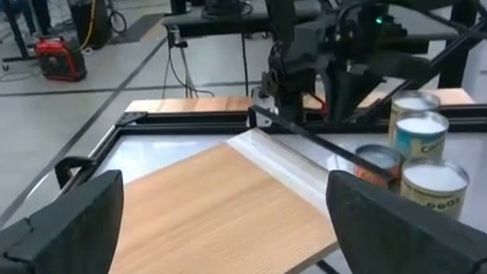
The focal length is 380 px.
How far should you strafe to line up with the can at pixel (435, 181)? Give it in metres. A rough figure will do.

About 0.26 metres to the right, I think.

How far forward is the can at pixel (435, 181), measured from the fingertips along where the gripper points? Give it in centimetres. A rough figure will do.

Estimated 28 centimetres.

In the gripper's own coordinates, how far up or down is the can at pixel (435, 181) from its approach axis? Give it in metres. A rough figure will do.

The gripper should go 0.15 metres down.

